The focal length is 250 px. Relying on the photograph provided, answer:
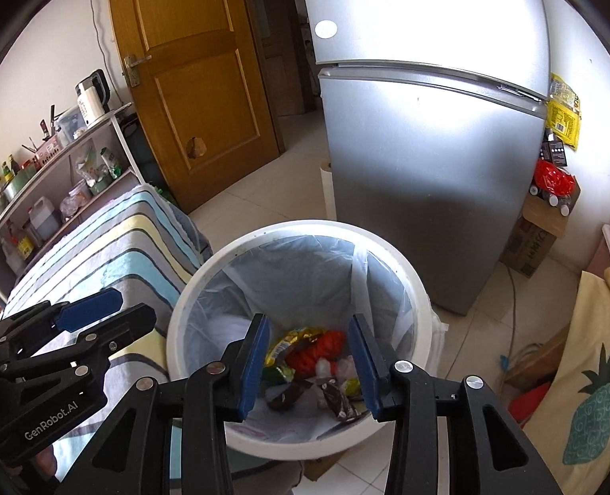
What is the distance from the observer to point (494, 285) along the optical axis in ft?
2.11

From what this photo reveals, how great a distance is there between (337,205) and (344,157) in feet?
0.58

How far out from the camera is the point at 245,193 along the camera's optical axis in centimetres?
132.7

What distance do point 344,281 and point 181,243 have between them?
348 mm

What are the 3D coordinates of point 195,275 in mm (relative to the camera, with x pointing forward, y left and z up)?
(251, 121, -30)

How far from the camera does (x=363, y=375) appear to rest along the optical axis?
83mm

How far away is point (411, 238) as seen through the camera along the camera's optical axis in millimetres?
565

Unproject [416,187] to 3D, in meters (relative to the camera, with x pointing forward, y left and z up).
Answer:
(0.467, -0.233, 0.129)

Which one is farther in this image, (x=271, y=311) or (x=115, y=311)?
(x=271, y=311)

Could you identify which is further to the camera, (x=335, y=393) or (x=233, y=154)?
(x=233, y=154)

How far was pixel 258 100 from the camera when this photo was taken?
129.9cm

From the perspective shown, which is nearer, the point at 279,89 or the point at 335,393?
the point at 335,393

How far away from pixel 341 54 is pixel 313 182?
91.1cm

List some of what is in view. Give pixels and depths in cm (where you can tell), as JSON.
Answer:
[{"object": "shelf rack", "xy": [62, 160]}, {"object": "brown coffee sachet", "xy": [341, 403], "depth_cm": 20.9}]

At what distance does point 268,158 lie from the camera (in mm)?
1561

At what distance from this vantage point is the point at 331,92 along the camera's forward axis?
464 mm

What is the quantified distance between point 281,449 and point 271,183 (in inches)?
52.87

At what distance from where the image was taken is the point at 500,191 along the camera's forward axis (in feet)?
1.08
